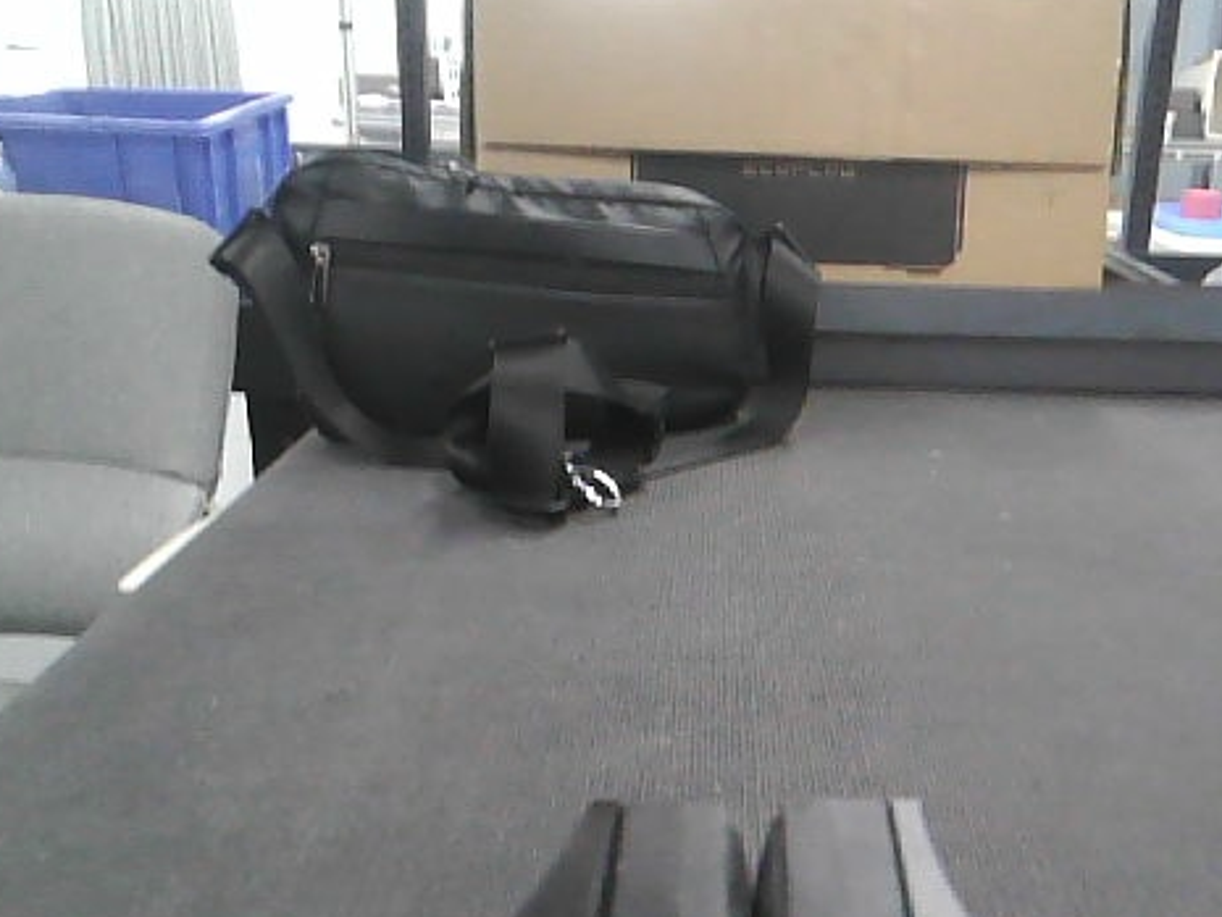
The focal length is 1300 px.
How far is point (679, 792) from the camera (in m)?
0.420
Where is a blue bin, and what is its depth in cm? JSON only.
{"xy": [119, 145], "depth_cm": 136.0}
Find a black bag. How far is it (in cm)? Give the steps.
Position in the image: (508, 316)
Edges: (263, 315), (809, 376)
Size in pixels = sqrt((809 - 263)^2 + (376 - 315)^2) = 549 px
Real size ≈ 32.0 cm
Distance from the camera = focal length * real size / size in pixels = 1300 * 32.0 / 549 = 75.8 cm
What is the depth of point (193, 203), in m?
1.390
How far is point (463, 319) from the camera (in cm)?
75.9
